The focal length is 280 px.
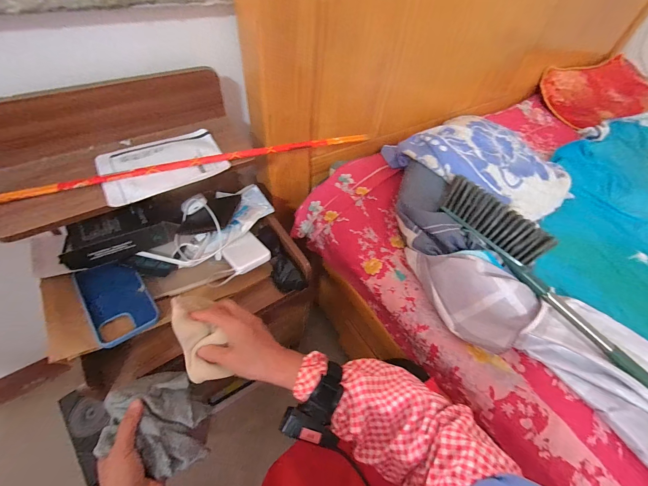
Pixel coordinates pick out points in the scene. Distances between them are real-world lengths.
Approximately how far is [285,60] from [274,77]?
0.03 m

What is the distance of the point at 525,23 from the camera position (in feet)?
2.54

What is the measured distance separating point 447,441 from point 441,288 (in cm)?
25.0

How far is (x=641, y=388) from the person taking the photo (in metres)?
0.42

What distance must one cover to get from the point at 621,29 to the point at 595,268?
126.3cm

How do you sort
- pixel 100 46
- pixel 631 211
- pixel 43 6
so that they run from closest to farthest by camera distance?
pixel 43 6
pixel 100 46
pixel 631 211

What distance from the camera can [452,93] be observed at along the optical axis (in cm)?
79.6

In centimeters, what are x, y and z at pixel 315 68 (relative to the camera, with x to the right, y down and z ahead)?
(-1.5, -31.2, 49.8)

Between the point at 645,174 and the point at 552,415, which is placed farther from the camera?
the point at 645,174

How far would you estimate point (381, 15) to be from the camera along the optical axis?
1.659 feet

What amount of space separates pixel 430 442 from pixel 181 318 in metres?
0.33

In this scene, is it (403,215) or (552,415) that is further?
(403,215)

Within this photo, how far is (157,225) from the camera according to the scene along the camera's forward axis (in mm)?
492

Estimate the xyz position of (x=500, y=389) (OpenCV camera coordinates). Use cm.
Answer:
(26.9, 22.4, 42.4)

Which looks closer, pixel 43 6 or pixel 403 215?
pixel 43 6

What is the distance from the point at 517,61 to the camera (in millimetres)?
859

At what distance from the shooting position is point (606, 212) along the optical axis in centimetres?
72.5

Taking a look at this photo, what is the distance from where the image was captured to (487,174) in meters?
0.63

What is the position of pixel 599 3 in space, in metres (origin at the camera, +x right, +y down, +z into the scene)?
(0.897, -0.779, 0.904)

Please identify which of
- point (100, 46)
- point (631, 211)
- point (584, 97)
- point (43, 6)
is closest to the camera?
point (43, 6)

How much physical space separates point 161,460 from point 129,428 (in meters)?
0.05

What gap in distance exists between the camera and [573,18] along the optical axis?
882 mm
